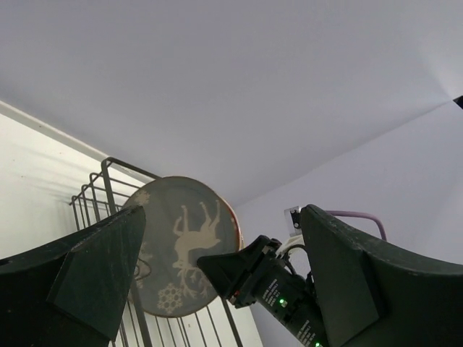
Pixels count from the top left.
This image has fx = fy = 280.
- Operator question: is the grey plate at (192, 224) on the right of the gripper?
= nope
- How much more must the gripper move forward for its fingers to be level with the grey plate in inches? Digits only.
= 5.3
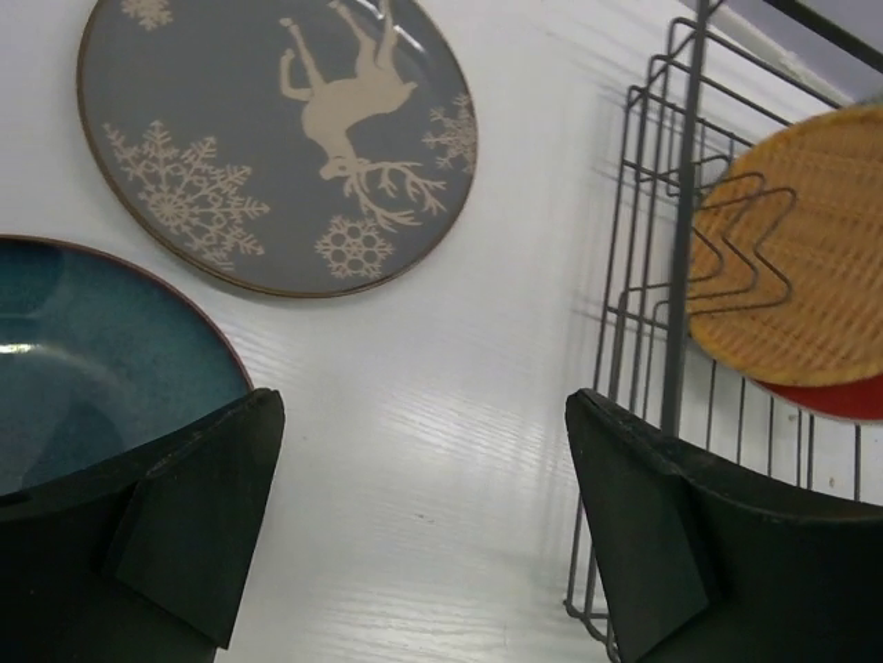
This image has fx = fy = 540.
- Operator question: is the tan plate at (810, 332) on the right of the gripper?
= yep
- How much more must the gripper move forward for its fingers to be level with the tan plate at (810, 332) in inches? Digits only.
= 4.7
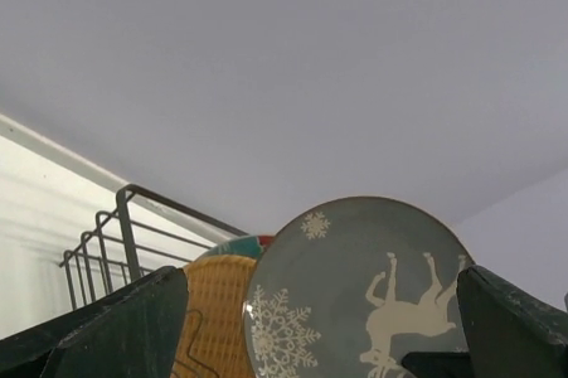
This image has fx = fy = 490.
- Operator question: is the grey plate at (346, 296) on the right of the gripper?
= yep
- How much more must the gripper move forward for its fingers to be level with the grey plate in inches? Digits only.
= 5.3
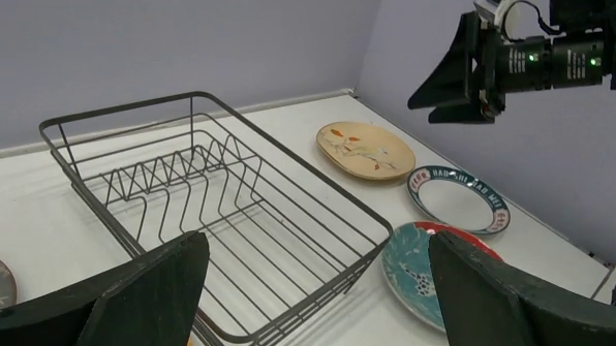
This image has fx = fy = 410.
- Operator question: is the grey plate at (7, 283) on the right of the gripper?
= nope
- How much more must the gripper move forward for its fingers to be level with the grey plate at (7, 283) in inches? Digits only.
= 4.3
